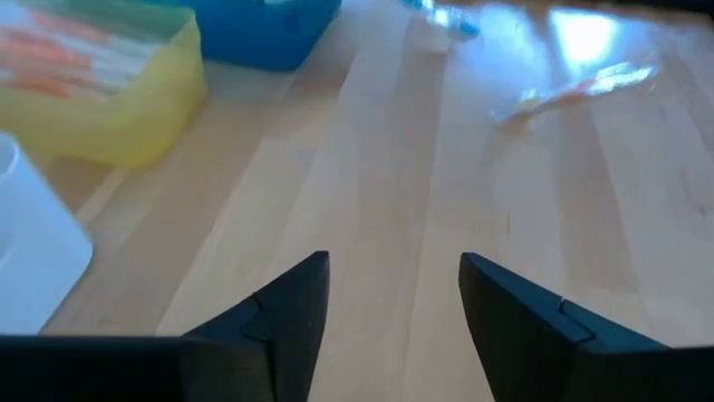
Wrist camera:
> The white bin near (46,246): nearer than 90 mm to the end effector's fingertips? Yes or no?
No.
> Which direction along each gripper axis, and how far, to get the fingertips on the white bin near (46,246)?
174 mm to the left, 28 mm down, 70 mm forward.
